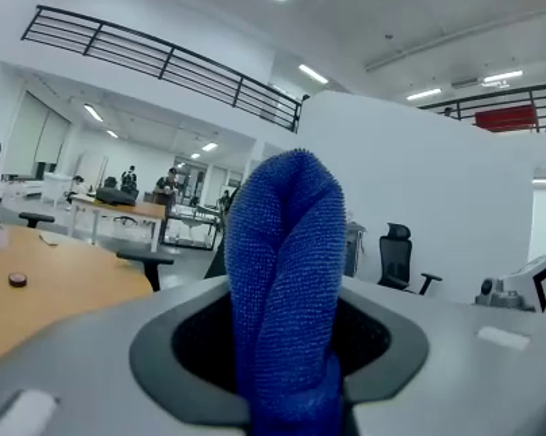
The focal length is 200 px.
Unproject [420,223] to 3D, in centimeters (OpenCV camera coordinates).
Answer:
(169.5, 12.0, 206.8)

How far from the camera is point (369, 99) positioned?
8.934 feet

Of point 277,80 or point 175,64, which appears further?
point 277,80

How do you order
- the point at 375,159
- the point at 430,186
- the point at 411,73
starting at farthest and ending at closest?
the point at 411,73
the point at 375,159
the point at 430,186

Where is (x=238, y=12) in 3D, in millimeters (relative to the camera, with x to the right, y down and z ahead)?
(-799, -4423, 3048)

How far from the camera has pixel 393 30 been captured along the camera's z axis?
11.305 feet

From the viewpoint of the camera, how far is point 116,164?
579.9cm

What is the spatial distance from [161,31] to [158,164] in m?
4.64

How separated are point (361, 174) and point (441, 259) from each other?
157.3 centimetres

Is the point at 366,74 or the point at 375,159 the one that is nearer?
the point at 375,159

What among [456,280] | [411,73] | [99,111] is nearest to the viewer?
[456,280]

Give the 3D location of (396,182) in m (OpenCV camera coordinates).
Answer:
(1.592, -0.406, 2.357)

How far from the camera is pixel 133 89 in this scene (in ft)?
8.64

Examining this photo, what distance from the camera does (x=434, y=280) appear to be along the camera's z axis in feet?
6.17

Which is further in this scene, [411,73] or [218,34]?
[411,73]

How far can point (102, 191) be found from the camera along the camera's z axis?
1820 mm

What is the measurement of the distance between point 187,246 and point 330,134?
3.39 metres

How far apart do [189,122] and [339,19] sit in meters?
4.75

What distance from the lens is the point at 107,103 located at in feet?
10.15

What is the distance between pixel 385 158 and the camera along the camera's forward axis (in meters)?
2.50

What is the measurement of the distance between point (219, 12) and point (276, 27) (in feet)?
4.66

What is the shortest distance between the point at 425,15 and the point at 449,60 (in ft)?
5.64

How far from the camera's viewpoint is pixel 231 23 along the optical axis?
10.574ft
